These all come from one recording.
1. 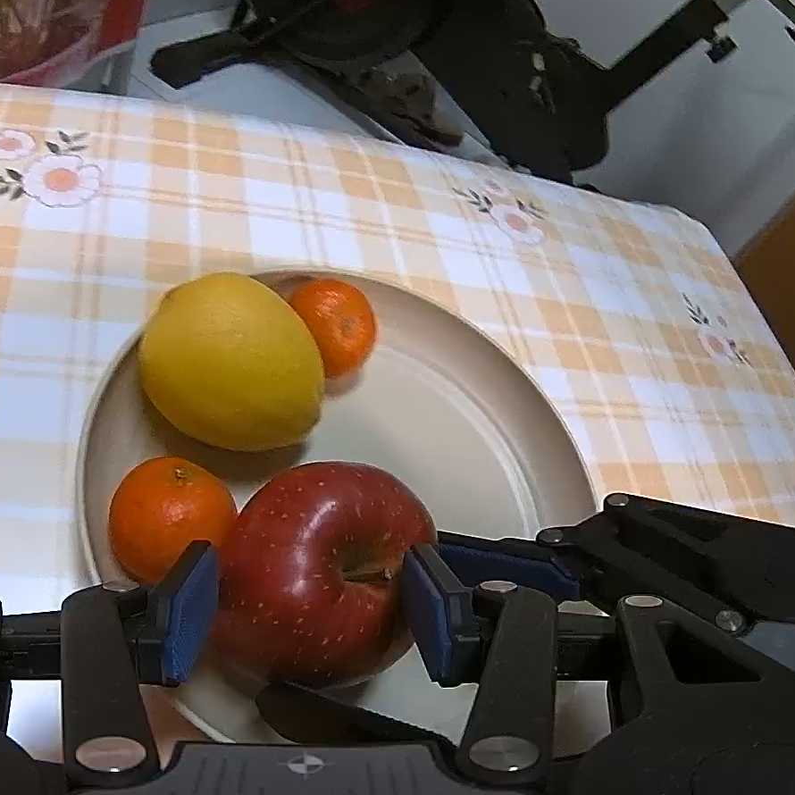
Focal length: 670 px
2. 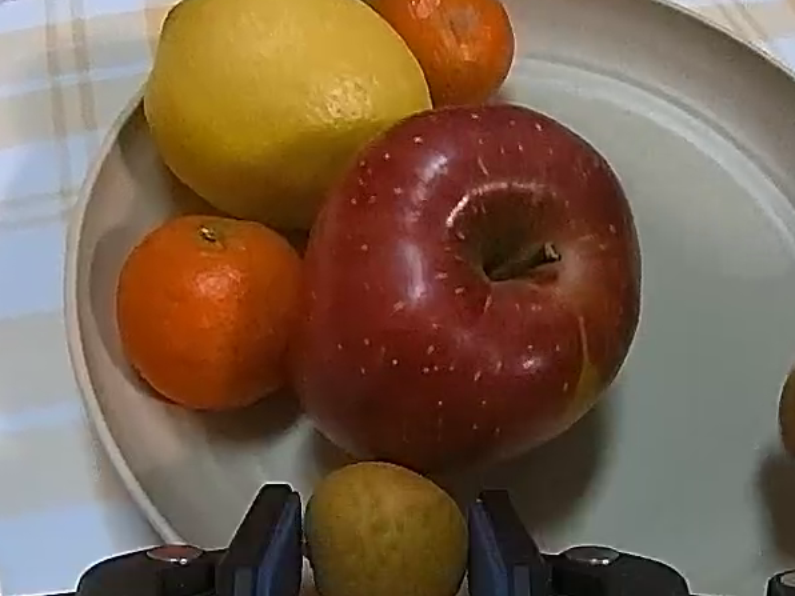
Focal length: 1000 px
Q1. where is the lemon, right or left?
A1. left

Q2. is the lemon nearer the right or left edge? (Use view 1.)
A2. left

